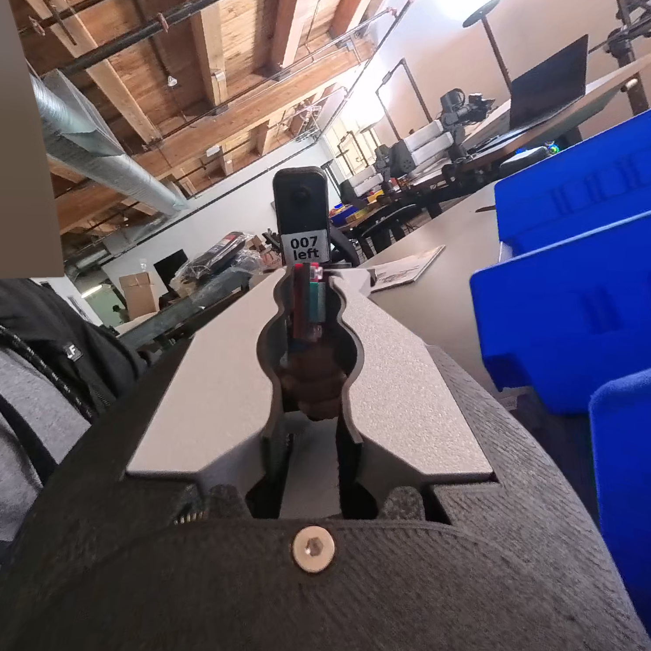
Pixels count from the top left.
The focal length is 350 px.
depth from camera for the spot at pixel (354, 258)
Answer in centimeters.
about 159.3 cm
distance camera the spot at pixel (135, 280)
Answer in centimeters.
about 265.6 cm
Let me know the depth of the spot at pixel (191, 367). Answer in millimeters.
about 86 mm
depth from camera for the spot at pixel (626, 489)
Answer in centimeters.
about 8.3 cm
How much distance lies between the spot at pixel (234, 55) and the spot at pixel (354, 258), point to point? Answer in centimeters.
about 460.6 cm
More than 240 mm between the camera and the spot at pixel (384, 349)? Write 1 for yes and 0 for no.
0
